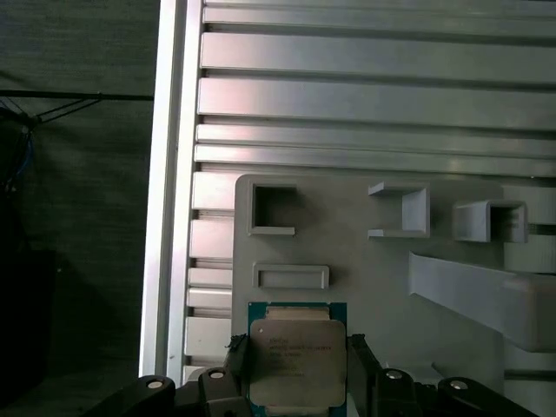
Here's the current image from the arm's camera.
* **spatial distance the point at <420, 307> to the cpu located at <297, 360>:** 0.16 m
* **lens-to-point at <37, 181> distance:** 1.15 m
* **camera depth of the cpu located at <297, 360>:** 0.15 m
